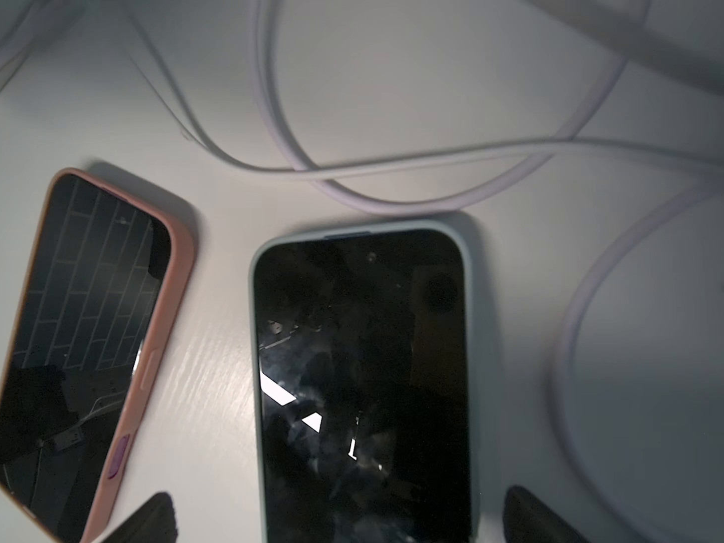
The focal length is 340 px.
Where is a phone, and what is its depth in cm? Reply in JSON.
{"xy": [111, 263], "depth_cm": 13.7}
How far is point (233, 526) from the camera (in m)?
0.135
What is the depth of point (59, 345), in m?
0.147
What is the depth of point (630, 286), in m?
0.095
